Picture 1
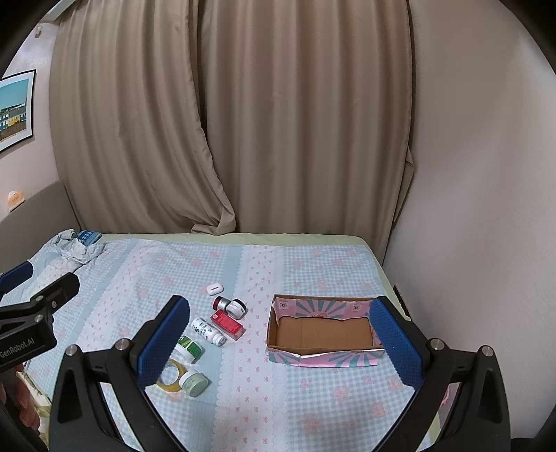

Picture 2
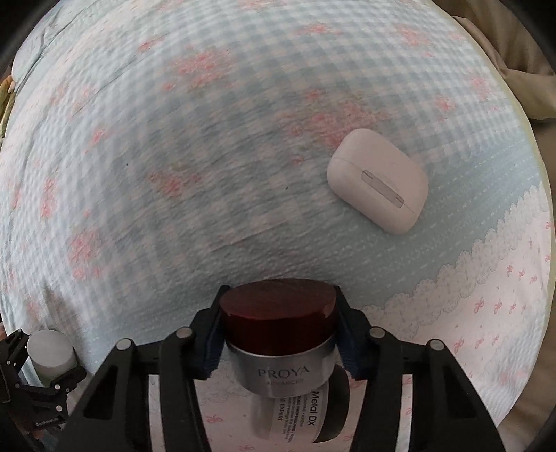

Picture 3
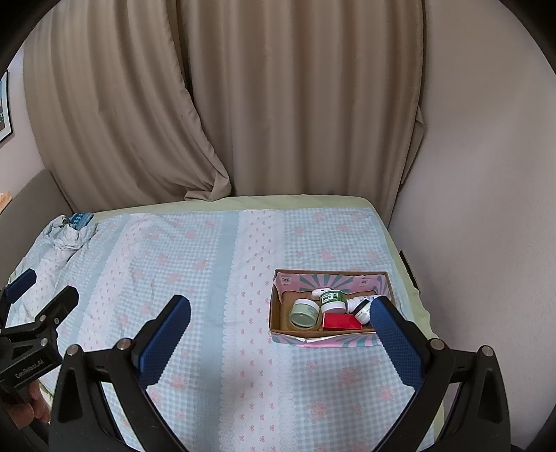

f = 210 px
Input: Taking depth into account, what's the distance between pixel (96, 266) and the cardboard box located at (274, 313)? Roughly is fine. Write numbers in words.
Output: eighty centimetres
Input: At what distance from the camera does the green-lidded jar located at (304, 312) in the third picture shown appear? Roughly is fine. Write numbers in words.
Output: forty-nine centimetres
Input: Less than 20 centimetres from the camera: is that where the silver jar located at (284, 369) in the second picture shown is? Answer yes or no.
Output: yes
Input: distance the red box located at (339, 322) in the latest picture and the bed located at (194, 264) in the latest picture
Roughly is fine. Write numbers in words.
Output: fifty centimetres
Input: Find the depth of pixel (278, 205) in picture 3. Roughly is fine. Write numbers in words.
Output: ninety centimetres
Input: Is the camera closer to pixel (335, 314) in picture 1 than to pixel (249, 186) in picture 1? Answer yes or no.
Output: yes
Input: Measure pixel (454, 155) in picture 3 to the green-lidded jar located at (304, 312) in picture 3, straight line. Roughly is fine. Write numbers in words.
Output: sixty-eight centimetres
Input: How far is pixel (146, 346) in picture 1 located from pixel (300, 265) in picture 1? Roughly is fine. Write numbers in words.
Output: seventy-nine centimetres
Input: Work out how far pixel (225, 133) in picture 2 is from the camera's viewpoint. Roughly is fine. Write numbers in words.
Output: ten centimetres
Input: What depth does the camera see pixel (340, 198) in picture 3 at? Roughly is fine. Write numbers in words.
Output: ninety-two centimetres
